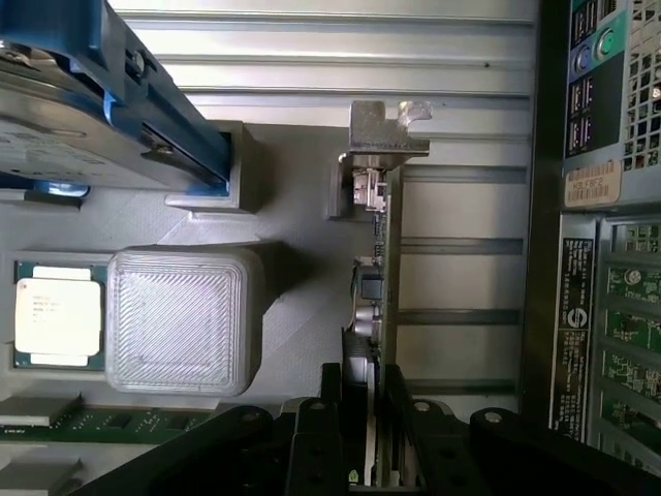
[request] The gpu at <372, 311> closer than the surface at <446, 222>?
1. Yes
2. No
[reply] 1.
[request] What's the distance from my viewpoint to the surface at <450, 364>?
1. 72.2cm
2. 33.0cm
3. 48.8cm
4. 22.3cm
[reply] 4.
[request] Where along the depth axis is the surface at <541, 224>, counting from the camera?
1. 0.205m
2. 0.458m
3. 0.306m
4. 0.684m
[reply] 1.
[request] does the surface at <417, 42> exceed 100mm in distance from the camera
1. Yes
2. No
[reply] 1.
